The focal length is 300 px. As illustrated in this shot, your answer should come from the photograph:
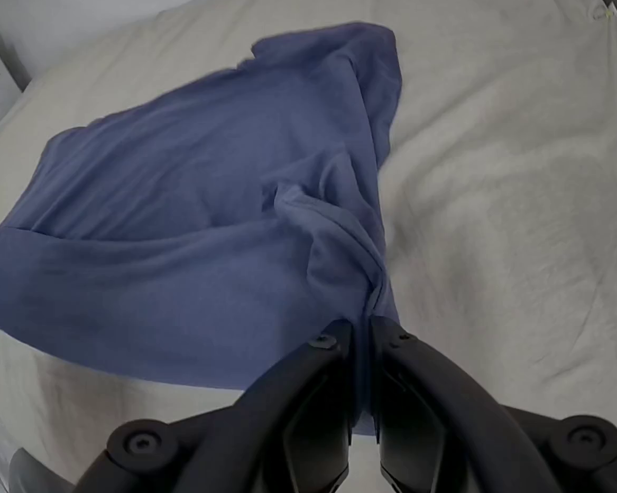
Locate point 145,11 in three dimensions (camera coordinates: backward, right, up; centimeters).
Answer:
(-79.0, -67.0, 81.2)

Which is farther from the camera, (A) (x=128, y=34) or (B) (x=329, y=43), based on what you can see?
(A) (x=128, y=34)

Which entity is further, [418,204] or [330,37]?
[330,37]

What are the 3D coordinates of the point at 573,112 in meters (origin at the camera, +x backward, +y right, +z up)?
(-0.203, 0.271, 0.130)

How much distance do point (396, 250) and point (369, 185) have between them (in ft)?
0.165

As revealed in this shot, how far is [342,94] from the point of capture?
0.248 m

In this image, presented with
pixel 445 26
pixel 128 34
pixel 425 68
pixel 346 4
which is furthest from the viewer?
pixel 128 34

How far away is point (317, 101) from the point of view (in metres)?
0.259

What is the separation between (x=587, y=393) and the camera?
0.131 metres

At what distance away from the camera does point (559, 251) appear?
17.3cm

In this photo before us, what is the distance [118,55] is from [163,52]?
0.733ft

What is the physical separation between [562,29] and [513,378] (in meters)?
0.492

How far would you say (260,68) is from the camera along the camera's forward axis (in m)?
0.309

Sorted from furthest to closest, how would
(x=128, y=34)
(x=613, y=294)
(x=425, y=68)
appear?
(x=128, y=34), (x=425, y=68), (x=613, y=294)

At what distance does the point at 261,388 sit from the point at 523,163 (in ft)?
0.845

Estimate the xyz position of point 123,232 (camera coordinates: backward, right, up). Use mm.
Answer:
(-264, -181, 6)

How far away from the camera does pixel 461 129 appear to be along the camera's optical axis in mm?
231

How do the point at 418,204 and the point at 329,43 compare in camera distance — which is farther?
the point at 329,43

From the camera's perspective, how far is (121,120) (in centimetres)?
35.5

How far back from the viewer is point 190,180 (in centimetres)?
26.9

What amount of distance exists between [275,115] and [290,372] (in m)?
0.250

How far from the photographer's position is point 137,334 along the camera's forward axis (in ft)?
0.710

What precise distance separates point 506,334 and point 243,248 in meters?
0.192
